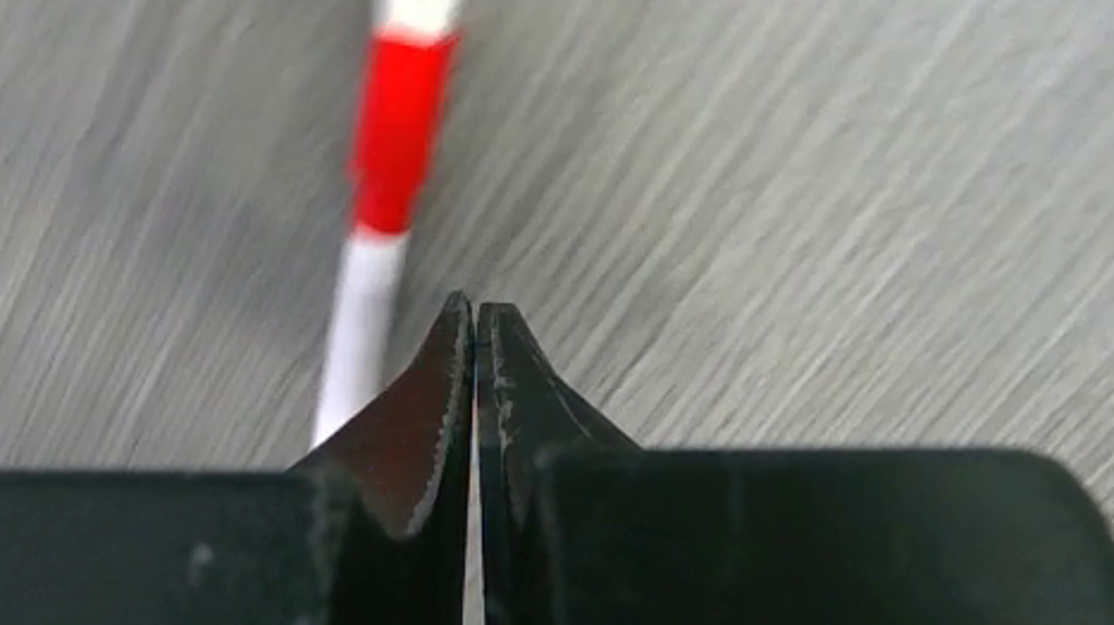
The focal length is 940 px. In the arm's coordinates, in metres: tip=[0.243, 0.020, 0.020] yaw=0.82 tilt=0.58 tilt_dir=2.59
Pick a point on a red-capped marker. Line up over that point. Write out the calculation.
Red-capped marker: pixel (418, 1)
Spot straight below the gripper: (491, 288)
Offset right in the picture ≈ -0.011 m
Offset up in the picture ≈ 0.048 m
Picture right, in the arm's axes = (cos(yaw), sin(yaw)) = (cos(0.82), sin(0.82)) = (0.682, 0.731)
Picture up, in the arm's axes = (-sin(yaw), cos(yaw)) = (-0.731, 0.682)
Move = offset right * picture right + offset up * picture up = -0.011 * (0.682, 0.731) + 0.048 * (-0.731, 0.682) = (-0.043, 0.025) m
Goal = tip + move = (0.243, 0.020) + (-0.043, 0.025) = (0.200, 0.045) m
Length of the move = sqrt((-0.043)^2 + 0.025^2) = 0.050 m
Lined up to begin with (within 0.02 m)? 0.050 >= 0.02, so no
